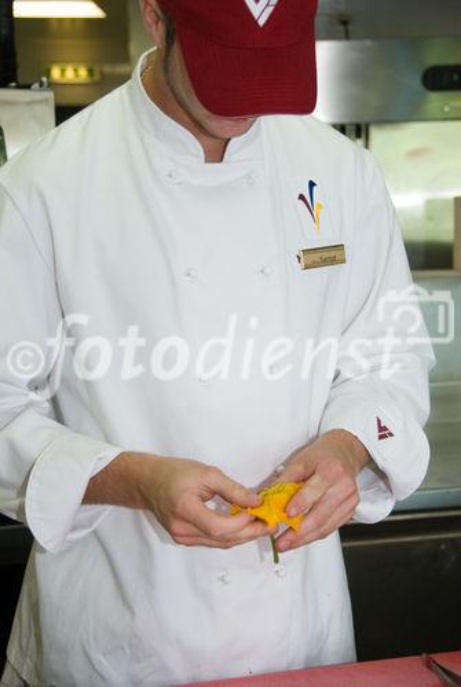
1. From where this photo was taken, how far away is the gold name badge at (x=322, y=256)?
It's 193.7 cm away.
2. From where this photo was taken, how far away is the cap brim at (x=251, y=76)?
It's 170.4 cm away.
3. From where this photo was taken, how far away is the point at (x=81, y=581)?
It's 192.9 cm away.
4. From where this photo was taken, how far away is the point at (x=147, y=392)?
It's 186.0 cm away.
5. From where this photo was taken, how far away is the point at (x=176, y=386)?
It's 185.1 cm away.
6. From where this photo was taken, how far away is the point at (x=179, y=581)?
It's 188.6 cm away.
